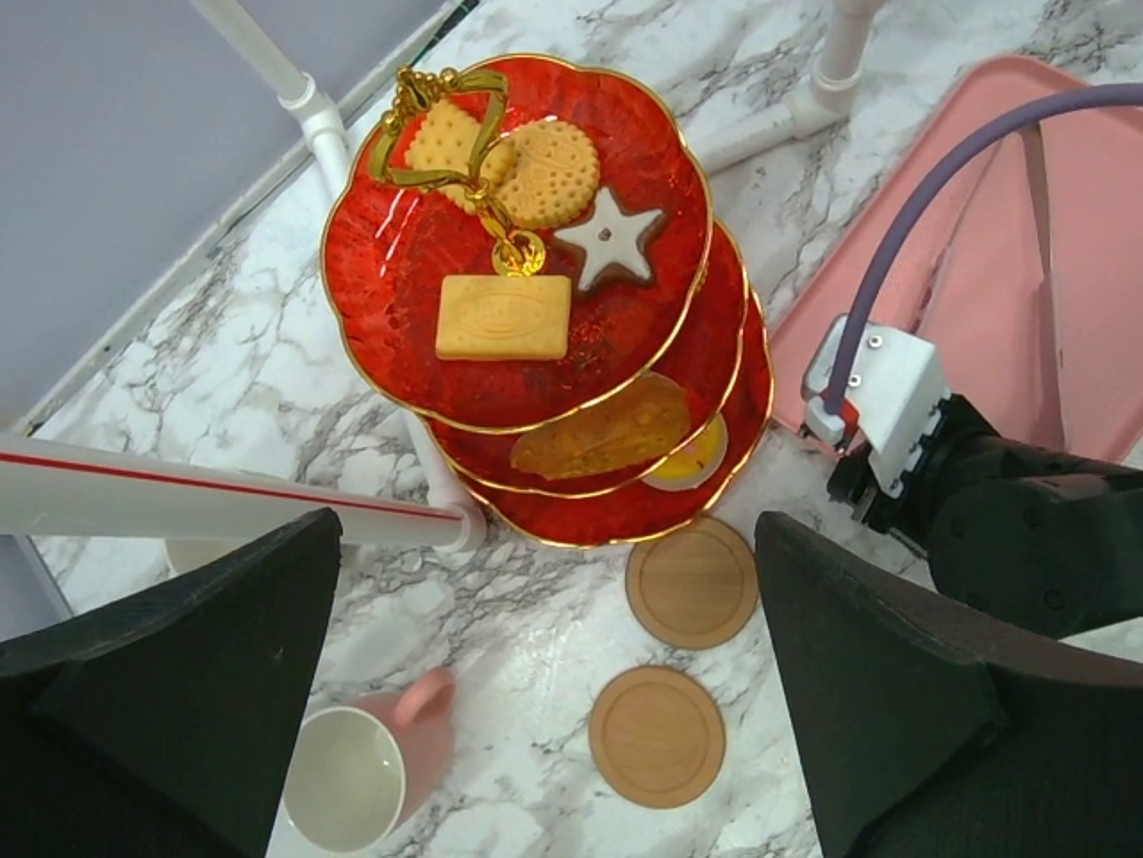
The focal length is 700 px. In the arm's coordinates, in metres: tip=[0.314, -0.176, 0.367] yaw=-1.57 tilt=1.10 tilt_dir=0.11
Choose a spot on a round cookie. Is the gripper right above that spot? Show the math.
Round cookie: pixel (549, 186)
Spot straight below the gripper: (668, 570)
Offset right in the image ≈ -0.027 m
Offset up in the image ≈ 0.150 m
Image right, in the arm's axes = (cos(yaw), sin(yaw)) = (cos(-1.57), sin(-1.57)) = (0.001, -1.000)
Image up, in the arm's axes = (-sin(yaw), cos(yaw)) = (1.000, 0.001)
Move = offset right × image right + offset up × image up = -0.027 × (0.001, -1.000) + 0.150 × (1.000, 0.001) = (0.150, 0.027) m
Target = tip + move = (0.314, -0.176) + (0.150, 0.027) = (0.464, -0.149) m
Distance to move = √(0.150² + 0.027²) = 0.152 m
Lined up (within 0.02 m)? 0.152 ≥ 0.02, so no
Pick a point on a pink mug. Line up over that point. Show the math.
Pink mug: pixel (370, 755)
Spot straight below the gripper: (668, 570)
Offset right in the image ≈ -0.211 m
Offset up in the image ≈ -0.127 m
Image right, in the arm's axes = (cos(yaw), sin(yaw)) = (cos(-1.57), sin(-1.57)) = (0.001, -1.000)
Image up, in the arm's axes = (-sin(yaw), cos(yaw)) = (1.000, 0.001)
Move = offset right × image right + offset up × image up = -0.211 × (0.001, -1.000) + (-0.127) × (1.000, 0.001) = (-0.127, 0.211) m
Target = tip + move = (0.314, -0.176) + (-0.127, 0.211) = (0.187, 0.035) m
Distance to move = √((-0.127)² + 0.211²) = 0.246 m
Lined up before moving (within 0.02 m)? 0.246 ≥ 0.02, so no
